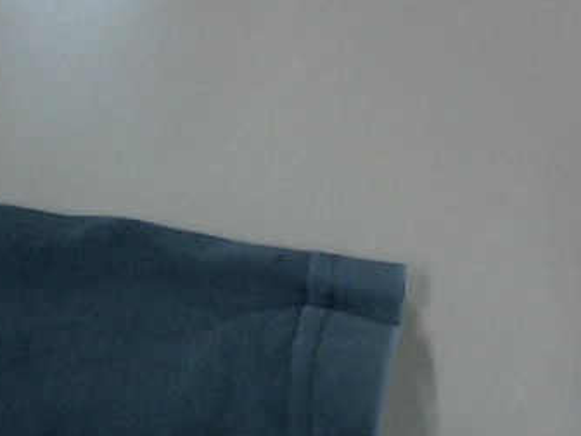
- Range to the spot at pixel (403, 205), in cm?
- Depth: 22.0 cm.
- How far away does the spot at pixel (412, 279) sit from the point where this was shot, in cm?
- About 20.6 cm.
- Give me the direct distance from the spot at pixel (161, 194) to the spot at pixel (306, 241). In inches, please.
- Straight line: 1.6 in.
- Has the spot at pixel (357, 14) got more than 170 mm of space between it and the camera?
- Yes.
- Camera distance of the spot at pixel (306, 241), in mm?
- It's roughly 210 mm from the lens.
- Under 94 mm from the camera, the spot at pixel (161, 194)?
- No.
